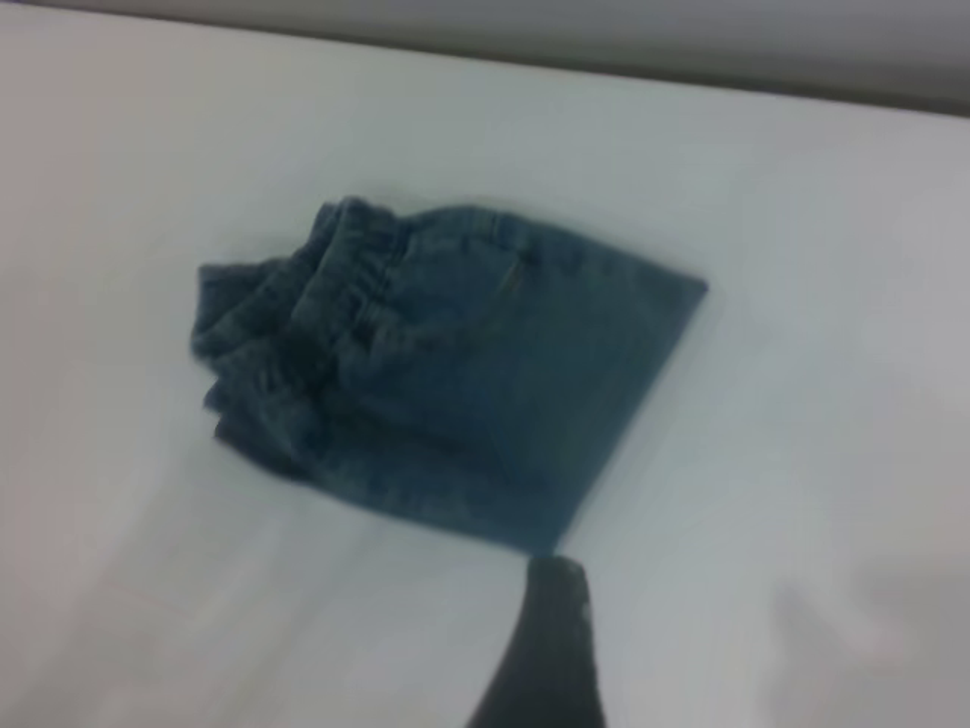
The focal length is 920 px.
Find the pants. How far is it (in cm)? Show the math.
Pixel: (455, 379)
Edges: (200, 279), (628, 422)
Span in the image = sqrt((628 - 200)^2 + (422 - 279)^2) = 451 px
Real span ≈ 30.1 cm
Depth = focal length * real span / span in the image = 920 * 30.1 / 451 = 61.4 cm
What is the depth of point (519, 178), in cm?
63.1
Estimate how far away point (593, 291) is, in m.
0.570
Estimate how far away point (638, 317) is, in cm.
55.8
